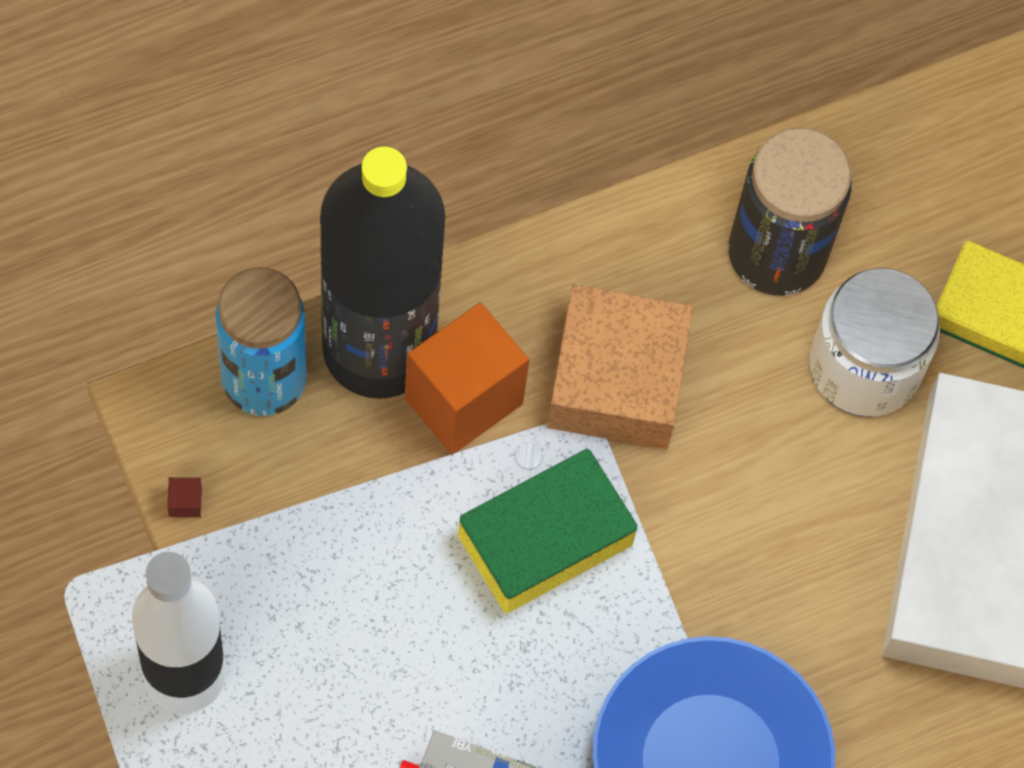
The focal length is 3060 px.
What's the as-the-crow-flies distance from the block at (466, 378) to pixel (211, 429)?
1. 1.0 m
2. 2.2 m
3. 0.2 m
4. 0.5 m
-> 3
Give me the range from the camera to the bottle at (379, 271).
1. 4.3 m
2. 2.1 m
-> 2
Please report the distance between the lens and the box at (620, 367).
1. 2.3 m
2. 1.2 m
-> 1
